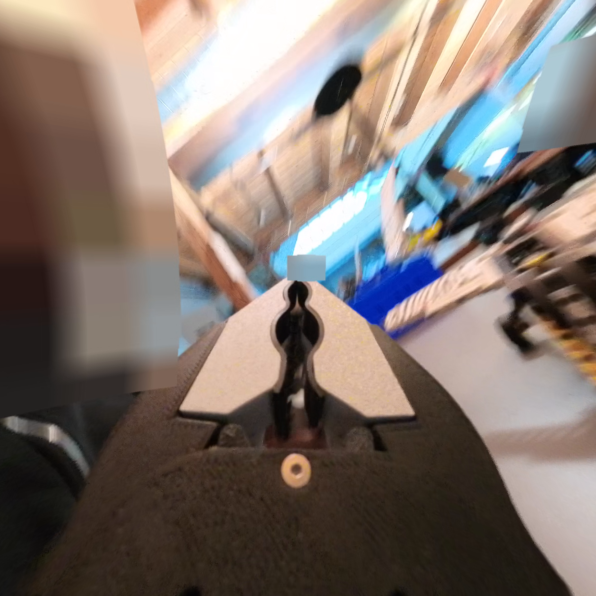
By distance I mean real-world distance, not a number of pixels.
The distance separating the point at [297, 337] and the point at [251, 499] is roughly 13.5 centimeters.
The distance separating the point at [431, 326] and the point at [234, 38] is roughly 237.2 centimeters.
Looking at the point at [297, 337] and the point at [296, 154], the one further back is the point at [296, 154].
Between the point at [251, 499] and the point at [307, 121], the one lying at greater depth is the point at [307, 121].
From the camera, the point at [234, 38] is more distant than the point at [222, 338] by 166.1 centimeters.
The point at [431, 326] lies at roughly 45.2 centimeters from the camera.
